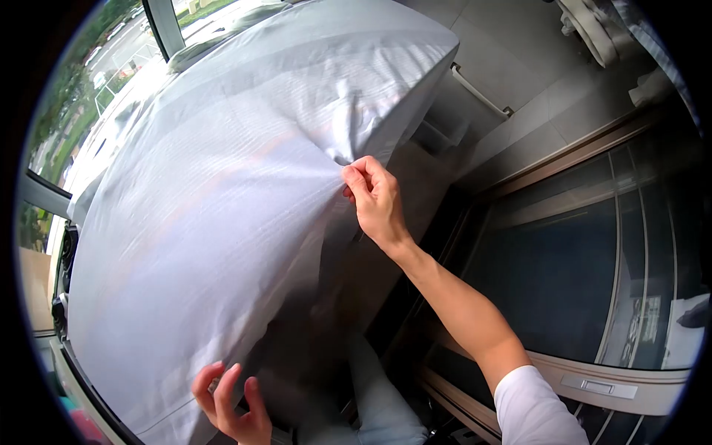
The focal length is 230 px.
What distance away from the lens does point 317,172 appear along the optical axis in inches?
11.48

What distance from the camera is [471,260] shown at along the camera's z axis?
101.6 centimetres

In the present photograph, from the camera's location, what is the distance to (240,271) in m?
0.256

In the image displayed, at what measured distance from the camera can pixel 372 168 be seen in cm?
28.1

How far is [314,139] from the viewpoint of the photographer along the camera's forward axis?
0.340 meters

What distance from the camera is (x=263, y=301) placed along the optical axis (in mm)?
272

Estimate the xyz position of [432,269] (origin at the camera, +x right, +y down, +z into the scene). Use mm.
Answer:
(79, 43, 275)

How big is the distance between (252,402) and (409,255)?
0.858 ft

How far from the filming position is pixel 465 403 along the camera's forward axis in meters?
0.535

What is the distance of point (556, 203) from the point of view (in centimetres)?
86.2

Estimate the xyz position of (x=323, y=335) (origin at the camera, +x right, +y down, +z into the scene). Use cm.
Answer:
(-24.0, 53.7, 112.0)

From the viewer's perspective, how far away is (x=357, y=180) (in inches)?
11.07

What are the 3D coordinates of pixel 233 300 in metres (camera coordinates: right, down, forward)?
(-0.175, 0.086, 0.251)

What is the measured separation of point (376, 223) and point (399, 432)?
0.557m

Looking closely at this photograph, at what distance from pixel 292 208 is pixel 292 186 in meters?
0.031

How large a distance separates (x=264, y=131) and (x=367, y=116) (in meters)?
0.173
